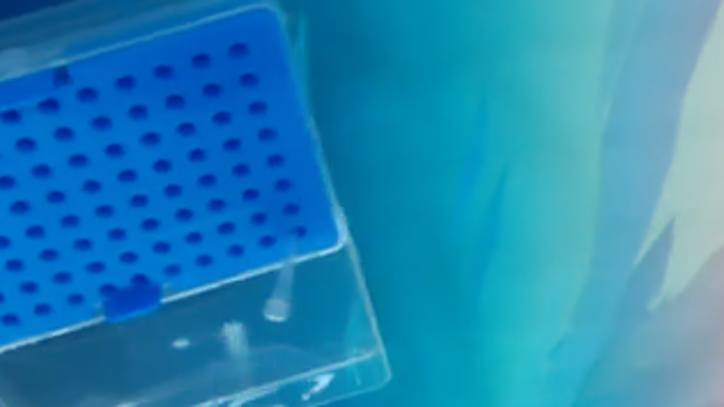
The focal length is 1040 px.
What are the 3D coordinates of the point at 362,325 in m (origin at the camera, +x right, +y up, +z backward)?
(0.000, -0.042, -0.362)

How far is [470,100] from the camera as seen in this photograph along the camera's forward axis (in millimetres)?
311

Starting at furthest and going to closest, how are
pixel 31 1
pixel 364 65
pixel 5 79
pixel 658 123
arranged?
pixel 658 123 → pixel 364 65 → pixel 31 1 → pixel 5 79

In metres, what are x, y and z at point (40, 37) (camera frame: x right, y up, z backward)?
(-0.078, 0.040, -0.250)

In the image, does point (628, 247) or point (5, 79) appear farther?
point (628, 247)

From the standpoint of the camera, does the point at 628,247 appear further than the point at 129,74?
Yes

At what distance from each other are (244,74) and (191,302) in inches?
4.42

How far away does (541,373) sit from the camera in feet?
1.33

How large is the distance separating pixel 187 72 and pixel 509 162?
12.6cm

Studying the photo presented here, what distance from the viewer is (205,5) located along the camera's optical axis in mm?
240

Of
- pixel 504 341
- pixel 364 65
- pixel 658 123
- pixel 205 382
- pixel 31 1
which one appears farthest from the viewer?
pixel 504 341

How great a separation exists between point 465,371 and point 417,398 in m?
0.02

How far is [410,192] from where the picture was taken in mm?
330

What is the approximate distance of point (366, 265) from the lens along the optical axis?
0.35 metres

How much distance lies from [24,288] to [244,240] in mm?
59

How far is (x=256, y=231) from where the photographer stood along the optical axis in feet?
0.92

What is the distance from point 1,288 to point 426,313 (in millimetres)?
152

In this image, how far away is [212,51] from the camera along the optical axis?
0.786 ft

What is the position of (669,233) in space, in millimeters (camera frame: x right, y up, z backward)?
(109, -10, -368)

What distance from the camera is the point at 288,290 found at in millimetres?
342

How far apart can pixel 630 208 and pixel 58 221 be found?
0.19 meters

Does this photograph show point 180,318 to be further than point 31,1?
Yes

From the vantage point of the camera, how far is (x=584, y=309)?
386 millimetres
